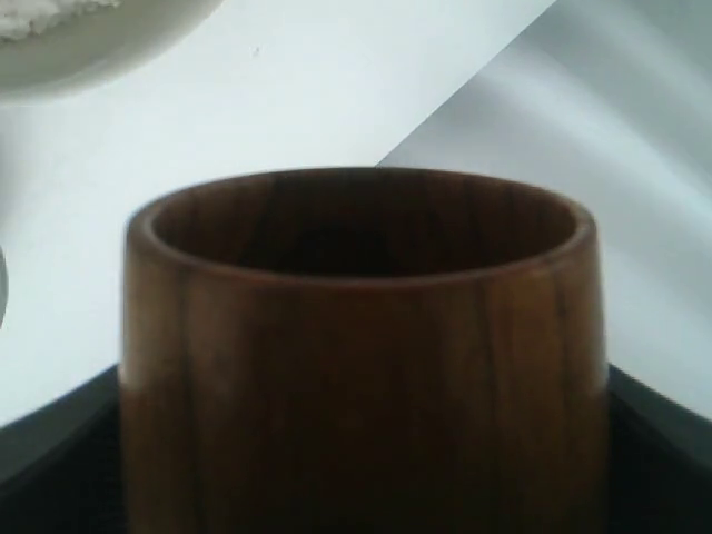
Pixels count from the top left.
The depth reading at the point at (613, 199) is 61 centimetres.
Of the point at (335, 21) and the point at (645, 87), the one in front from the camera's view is the point at (335, 21).
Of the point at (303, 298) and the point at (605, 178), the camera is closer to the point at (303, 298).
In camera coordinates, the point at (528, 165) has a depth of 63 centimetres.
